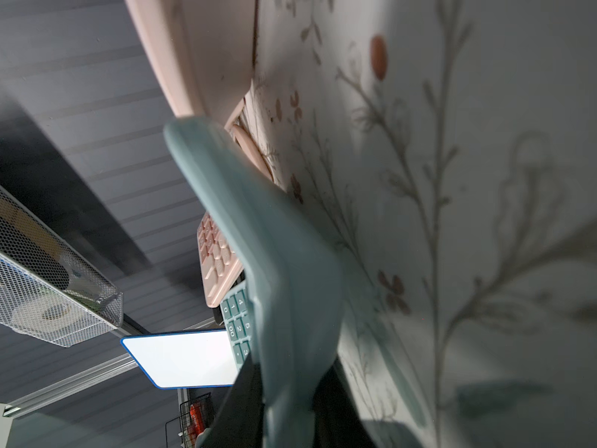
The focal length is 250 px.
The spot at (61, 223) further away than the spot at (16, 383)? no
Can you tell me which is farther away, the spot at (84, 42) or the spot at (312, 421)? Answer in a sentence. The spot at (84, 42), it's more distant.
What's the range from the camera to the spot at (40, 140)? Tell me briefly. About 35.7 cm from the camera.
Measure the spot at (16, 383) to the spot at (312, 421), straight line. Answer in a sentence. That's roughly 119.0 cm.
